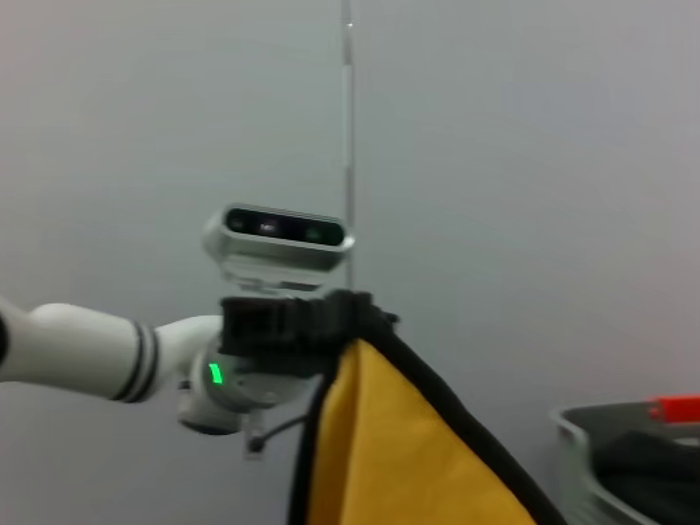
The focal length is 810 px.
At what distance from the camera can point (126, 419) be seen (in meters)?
0.771

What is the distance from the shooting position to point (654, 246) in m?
0.826

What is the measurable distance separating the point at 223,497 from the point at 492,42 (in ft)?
1.669

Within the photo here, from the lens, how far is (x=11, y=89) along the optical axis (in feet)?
2.348

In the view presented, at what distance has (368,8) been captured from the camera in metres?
0.758

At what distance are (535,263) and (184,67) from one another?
1.257 ft

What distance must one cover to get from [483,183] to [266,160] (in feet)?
0.689

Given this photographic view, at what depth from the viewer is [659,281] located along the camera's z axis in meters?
0.830

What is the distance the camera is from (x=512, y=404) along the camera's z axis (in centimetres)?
81.6

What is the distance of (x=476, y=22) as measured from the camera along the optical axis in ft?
2.544

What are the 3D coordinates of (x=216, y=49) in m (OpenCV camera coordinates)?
(-0.121, -0.194, 0.739)

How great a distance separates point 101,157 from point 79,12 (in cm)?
12.7

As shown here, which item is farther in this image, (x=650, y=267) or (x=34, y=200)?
(x=650, y=267)

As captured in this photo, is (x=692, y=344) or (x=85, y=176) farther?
(x=692, y=344)

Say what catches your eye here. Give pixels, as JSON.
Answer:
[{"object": "towel", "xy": [409, 478]}]

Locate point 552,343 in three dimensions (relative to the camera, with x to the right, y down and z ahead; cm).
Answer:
(20.2, 8.1, 81.7)

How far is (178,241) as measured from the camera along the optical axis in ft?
2.458
